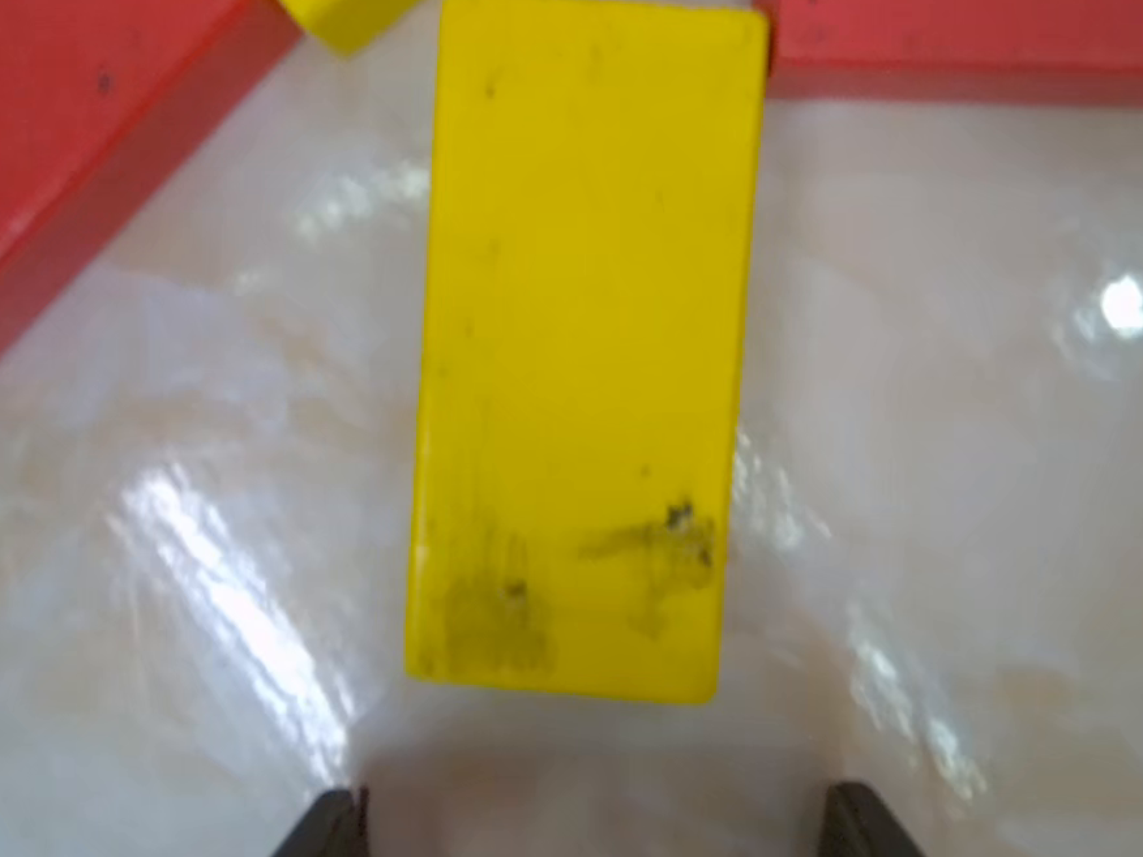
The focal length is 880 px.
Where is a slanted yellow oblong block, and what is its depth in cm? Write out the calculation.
Location: (579, 345)
Opposite edges: (424, 335), (742, 360)
Size in pixels = √((742 − 424)² + (360 − 335)²) = 319 px
Actual size ≈ 3.0 cm
Distance from the camera = focal length × actual size / size in pixels = 880 × 3.0 / 319 = 8.3 cm
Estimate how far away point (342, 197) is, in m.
0.097
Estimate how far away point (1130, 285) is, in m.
0.097
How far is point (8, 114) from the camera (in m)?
0.083
